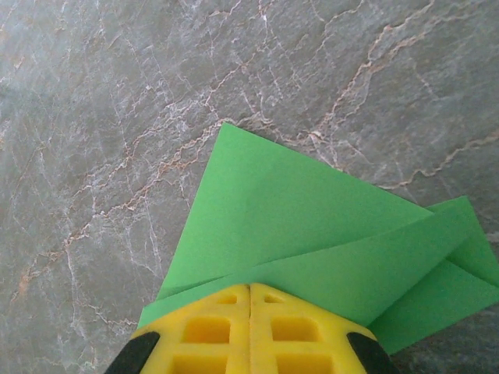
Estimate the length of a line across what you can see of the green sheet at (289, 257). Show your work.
Actual size: about 8.4 cm
Endpoints: (185, 225), (469, 313)
Size in the image = sqrt((469 - 185)^2 + (313 - 225)^2) = 297 px
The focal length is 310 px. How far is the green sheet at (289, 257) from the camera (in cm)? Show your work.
Depth = focal length * actual size / size in the image = 310 * 8.4 / 297 = 8.8 cm
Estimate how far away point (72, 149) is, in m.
0.158
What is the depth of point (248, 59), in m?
0.097
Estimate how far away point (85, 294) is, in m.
0.149
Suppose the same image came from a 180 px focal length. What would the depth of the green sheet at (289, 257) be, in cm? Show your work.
Depth = focal length * actual size / size in the image = 180 * 8.4 / 297 = 5.1 cm
